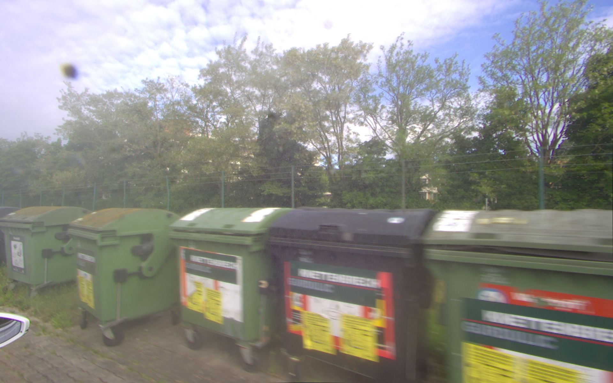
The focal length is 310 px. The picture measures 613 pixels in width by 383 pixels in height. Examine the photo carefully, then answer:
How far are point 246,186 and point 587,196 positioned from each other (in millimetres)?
21774

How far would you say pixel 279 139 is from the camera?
25460 millimetres

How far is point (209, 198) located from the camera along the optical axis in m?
30.5

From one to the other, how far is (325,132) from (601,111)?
1432cm

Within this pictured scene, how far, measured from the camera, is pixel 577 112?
16.9 meters

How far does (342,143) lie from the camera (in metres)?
22.3

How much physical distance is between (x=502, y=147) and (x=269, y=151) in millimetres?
15744

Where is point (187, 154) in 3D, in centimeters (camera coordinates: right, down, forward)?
(-991, -345, 2611)

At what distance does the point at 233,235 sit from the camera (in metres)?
2.84

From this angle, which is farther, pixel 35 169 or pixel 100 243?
pixel 35 169

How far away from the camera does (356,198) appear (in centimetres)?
2006

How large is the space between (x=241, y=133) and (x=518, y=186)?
16439 mm

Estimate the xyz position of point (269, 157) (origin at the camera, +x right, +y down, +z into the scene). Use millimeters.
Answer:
(-2874, -2970, 24065)

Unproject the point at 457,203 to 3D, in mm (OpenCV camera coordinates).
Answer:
(9548, 376, 19930)

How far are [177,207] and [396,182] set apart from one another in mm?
20635

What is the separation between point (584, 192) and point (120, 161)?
41.2 m

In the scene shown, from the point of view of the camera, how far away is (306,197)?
24.2 meters

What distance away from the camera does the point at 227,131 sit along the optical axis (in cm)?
2049

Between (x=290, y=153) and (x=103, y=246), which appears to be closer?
(x=103, y=246)

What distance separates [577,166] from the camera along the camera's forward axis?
1575 cm

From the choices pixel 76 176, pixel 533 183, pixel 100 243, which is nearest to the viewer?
pixel 100 243

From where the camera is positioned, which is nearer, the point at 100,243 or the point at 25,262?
the point at 100,243

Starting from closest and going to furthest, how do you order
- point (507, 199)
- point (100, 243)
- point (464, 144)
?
point (100, 243) < point (507, 199) < point (464, 144)
